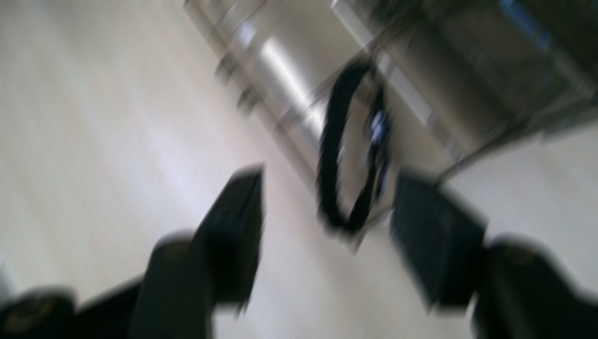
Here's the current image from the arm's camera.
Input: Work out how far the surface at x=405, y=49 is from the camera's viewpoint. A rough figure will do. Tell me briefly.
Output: About 197 mm from the camera.
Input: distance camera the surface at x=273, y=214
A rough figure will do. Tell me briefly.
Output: That's 199 mm.
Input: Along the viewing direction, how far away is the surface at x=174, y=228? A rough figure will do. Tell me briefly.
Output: Looks like 206 mm.
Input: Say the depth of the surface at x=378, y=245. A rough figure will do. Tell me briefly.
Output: The depth is 188 mm.
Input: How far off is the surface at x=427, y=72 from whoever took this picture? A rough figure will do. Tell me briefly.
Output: The surface at x=427, y=72 sits about 194 mm away.
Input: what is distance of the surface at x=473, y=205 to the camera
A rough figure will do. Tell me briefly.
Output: Depth: 184 mm.
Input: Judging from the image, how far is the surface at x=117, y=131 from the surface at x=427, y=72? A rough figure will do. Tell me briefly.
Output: I'd say 217 mm.
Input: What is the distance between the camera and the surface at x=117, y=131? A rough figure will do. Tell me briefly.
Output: 219 mm or so.
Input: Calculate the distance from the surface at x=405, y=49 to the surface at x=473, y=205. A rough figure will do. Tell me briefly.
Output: Approximately 106 mm.
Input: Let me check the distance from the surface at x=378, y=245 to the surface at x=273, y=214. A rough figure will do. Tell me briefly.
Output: Roughly 69 mm.
